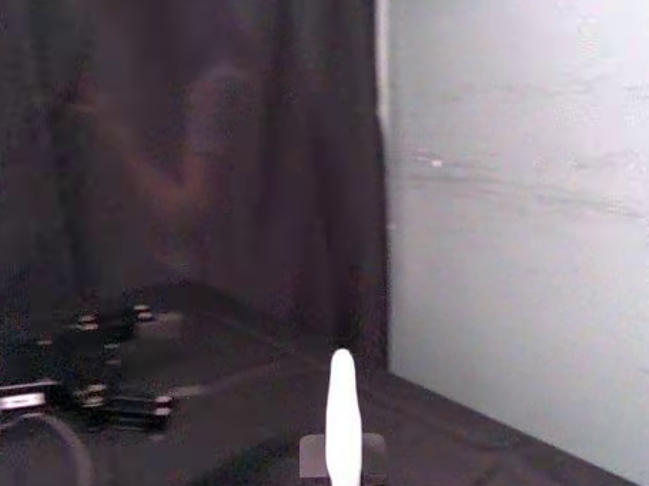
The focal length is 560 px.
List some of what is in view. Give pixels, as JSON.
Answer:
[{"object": "handle", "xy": [341, 419]}]

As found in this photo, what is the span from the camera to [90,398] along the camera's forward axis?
350 millimetres

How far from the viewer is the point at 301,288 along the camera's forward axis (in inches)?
38.12

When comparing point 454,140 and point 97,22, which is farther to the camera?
point 454,140

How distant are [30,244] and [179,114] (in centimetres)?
27.9

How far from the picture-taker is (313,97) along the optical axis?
34.82 inches

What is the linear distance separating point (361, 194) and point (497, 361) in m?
0.333

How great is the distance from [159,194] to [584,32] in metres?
0.613

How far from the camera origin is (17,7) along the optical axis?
2.220 feet

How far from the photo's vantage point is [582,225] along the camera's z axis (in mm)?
726

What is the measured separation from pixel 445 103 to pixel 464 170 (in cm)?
10.3

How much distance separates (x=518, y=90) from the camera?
75.3 cm

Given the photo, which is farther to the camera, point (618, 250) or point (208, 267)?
point (208, 267)

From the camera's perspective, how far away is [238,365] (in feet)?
2.029

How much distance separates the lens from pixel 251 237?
36.35 inches

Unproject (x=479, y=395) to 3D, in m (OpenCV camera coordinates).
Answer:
(0.245, 0.241, 0.896)

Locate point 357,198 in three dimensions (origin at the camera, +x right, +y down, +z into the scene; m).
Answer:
(0.053, -0.072, 0.923)

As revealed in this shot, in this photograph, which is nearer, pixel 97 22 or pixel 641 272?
pixel 641 272
